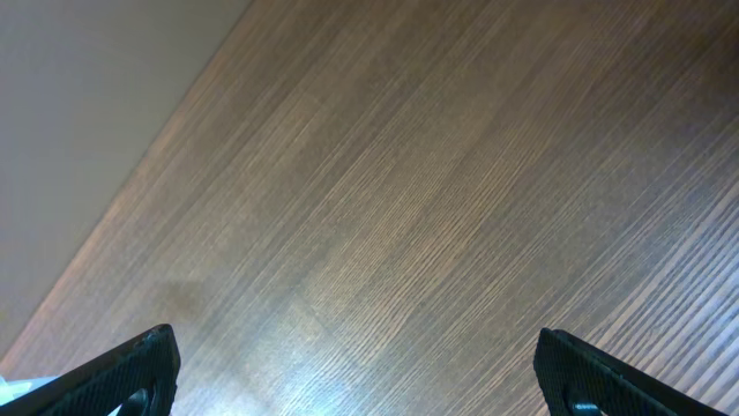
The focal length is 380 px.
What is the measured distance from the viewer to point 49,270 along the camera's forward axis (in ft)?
1.591

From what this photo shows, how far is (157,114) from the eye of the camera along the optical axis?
0.469m

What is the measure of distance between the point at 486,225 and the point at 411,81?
0.162 metres

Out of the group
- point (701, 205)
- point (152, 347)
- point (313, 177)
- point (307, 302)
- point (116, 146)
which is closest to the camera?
point (152, 347)

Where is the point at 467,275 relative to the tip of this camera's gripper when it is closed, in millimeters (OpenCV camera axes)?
(88, 25, 230)

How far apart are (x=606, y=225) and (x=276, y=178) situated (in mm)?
314

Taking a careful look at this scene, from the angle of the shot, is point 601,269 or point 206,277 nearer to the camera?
point 601,269

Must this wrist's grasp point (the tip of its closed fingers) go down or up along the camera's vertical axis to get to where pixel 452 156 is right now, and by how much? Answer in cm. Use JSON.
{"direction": "up", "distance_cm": 8.1}

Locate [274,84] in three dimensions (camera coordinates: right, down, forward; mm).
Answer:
(-106, -141, 432)

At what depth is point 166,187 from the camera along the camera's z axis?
459 millimetres

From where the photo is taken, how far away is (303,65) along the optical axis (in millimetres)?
424

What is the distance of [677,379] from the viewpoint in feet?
0.870

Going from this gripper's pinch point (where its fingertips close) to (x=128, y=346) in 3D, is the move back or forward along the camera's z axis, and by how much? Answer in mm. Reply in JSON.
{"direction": "back", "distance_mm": 18}

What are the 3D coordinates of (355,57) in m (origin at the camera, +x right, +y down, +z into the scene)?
(-0.012, -0.161, 0.404)

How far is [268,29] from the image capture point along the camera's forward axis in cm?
45.1

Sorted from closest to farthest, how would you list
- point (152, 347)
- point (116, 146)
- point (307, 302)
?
1. point (152, 347)
2. point (307, 302)
3. point (116, 146)

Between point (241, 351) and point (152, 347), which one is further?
point (241, 351)

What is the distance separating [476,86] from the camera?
0.353 meters

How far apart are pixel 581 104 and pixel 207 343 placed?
0.433 m

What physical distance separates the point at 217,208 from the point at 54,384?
15.10 inches

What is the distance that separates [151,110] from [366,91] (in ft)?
0.899

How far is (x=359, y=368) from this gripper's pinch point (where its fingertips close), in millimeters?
271

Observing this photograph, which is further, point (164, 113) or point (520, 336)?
point (164, 113)

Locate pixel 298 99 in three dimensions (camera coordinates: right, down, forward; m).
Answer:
(-0.075, -0.119, 0.417)

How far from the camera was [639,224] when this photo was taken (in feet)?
0.951

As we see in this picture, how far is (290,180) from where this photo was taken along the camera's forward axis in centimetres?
40.2

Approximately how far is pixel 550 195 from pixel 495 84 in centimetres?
11.4
